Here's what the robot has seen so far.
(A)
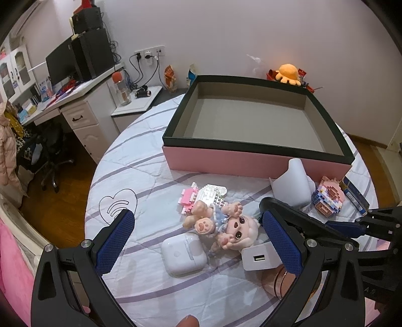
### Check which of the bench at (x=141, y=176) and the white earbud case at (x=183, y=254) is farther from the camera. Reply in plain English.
Farther: the bench

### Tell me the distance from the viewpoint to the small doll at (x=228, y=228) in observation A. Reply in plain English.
I'd say 13.7 cm.

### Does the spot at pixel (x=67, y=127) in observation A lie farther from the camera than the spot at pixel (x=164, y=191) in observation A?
yes

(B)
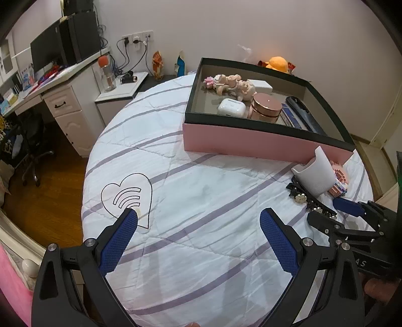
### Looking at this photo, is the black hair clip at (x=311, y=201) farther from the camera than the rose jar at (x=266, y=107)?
no

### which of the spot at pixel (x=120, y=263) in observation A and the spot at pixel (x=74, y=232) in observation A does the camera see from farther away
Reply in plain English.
the spot at pixel (x=74, y=232) in observation A

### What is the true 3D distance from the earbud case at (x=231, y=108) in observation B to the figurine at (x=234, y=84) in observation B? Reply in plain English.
5.0 cm

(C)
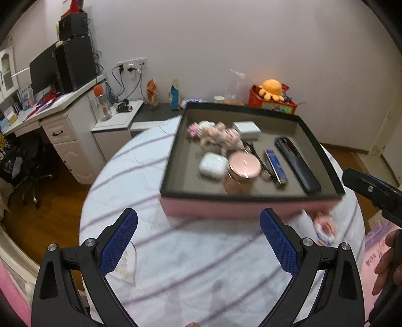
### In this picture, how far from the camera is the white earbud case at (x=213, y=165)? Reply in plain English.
About 24.3 cm from the camera.

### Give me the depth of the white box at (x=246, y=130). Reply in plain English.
It's about 30.7 cm away.

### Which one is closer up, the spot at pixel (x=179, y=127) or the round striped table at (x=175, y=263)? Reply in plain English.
Looks like the round striped table at (x=175, y=263).

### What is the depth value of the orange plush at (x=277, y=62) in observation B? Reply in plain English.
77.6 cm, roughly.

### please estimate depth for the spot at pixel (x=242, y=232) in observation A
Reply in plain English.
The depth is 13.6 cm.

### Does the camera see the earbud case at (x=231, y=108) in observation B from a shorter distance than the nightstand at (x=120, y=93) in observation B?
yes

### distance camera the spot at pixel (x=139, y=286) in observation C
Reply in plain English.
About 13.4 cm.

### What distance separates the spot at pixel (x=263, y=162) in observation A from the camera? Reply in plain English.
18.1 cm, roughly.

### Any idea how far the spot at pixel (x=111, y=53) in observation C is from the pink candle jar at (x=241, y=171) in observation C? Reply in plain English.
Approximately 126.4 cm.

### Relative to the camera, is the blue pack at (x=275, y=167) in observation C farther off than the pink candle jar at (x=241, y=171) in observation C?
yes

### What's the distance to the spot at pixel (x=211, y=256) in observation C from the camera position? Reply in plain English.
Close to 16.8 cm.

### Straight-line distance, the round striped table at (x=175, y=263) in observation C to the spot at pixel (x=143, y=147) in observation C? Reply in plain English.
My estimate is 22.8 cm.

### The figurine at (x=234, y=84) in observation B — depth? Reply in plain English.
About 23.7 cm from the camera.

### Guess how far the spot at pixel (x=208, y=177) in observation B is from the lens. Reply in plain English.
The depth is 17.9 cm.

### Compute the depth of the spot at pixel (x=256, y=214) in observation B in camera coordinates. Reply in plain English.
The spot at pixel (x=256, y=214) in observation B sits about 15.4 cm away.

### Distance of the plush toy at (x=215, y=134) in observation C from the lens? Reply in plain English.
Around 25.0 cm.

